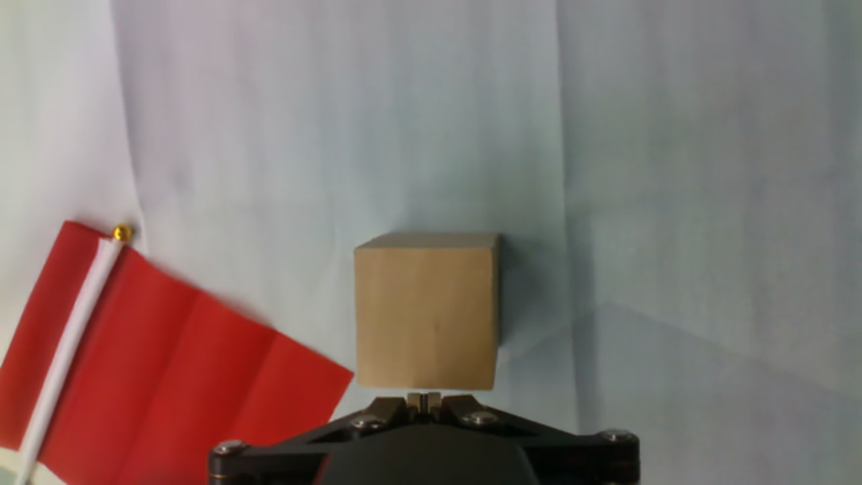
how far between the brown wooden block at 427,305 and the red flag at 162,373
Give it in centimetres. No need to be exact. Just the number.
17
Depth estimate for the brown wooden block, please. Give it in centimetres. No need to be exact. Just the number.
25
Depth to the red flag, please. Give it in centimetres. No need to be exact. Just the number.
33
